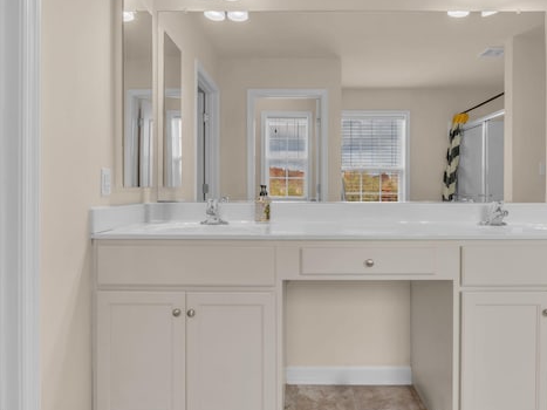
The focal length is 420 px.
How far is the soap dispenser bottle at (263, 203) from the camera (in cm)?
210.7
